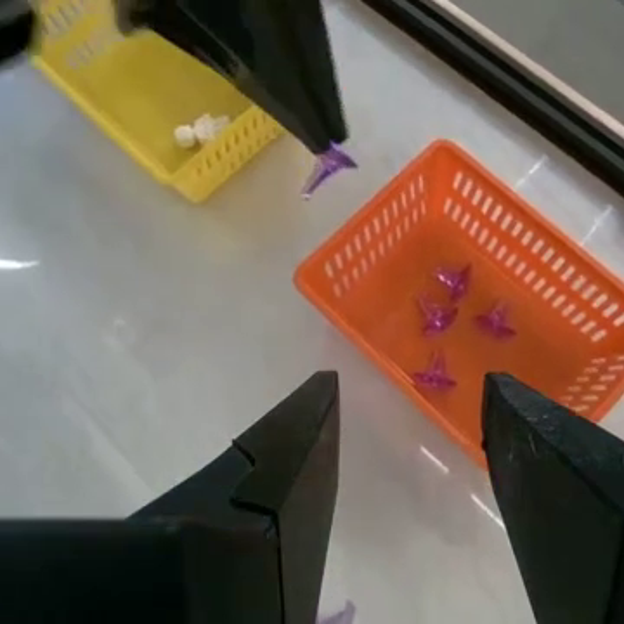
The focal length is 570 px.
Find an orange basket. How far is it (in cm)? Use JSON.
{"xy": [513, 295], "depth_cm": 32.8}
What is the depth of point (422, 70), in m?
0.38
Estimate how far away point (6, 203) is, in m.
0.34
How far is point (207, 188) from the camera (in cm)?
33.3
